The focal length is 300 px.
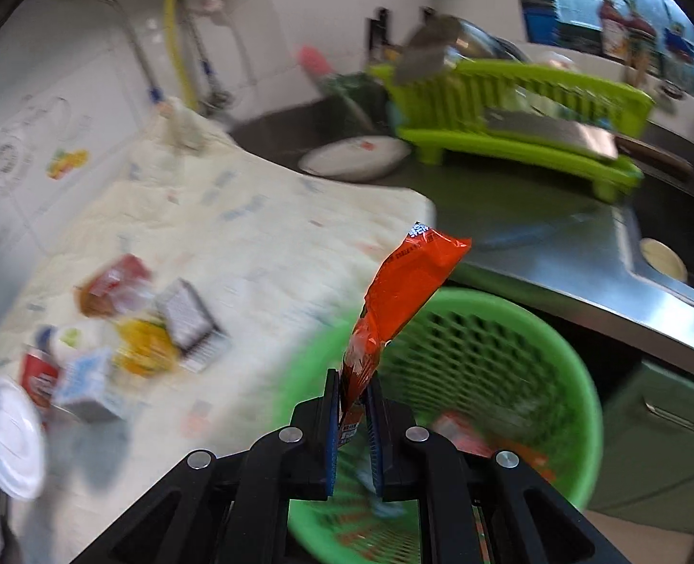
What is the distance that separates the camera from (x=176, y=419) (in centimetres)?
19.8

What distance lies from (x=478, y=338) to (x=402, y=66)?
1.225 ft

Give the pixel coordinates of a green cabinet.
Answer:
[661,434]

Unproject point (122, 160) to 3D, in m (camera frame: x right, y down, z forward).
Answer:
(-0.478, -0.273, 0.457)

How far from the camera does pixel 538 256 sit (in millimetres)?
252

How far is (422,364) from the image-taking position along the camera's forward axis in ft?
1.105

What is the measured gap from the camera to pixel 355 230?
321 mm

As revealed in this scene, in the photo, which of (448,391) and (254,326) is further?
(448,391)

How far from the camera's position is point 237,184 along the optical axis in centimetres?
47.9

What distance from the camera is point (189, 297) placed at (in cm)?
28.1

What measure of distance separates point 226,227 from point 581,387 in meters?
0.481

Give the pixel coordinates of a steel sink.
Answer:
(661, 266)

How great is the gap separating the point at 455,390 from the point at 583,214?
0.292 metres

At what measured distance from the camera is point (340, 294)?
10.99 inches

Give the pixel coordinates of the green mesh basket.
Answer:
[565, 362]

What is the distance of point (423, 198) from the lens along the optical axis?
31.3 cm

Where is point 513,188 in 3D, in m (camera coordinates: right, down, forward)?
(0.231, -0.135, 0.351)

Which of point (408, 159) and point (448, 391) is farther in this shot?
point (408, 159)

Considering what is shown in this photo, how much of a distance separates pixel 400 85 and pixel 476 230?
0.228m

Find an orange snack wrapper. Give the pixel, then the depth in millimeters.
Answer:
(397, 309), 90 millimeters
